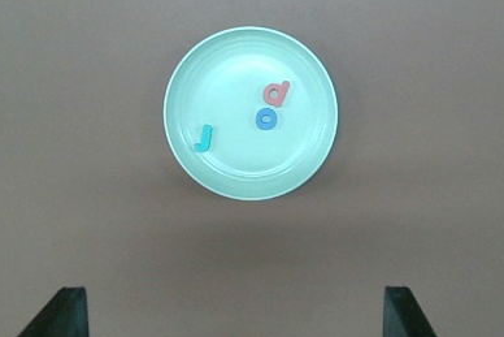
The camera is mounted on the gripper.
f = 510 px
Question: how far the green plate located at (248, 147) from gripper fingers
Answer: 16.8 inches

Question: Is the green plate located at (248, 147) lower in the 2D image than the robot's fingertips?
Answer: no

